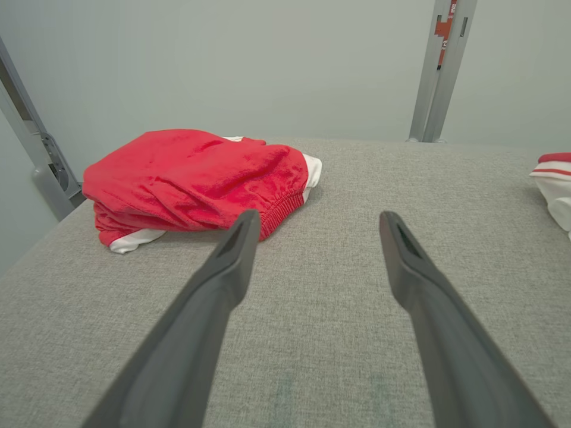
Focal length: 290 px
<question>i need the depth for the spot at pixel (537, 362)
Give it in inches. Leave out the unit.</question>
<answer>5.9</answer>
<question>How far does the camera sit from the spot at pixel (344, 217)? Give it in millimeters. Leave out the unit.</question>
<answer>255</answer>
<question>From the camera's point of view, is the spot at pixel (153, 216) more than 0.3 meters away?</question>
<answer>No.</answer>
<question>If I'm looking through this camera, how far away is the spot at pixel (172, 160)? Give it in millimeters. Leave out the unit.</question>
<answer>304</answer>
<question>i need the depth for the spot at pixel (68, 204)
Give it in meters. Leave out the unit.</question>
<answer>0.691</answer>
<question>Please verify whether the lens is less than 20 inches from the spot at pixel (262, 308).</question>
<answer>Yes.</answer>
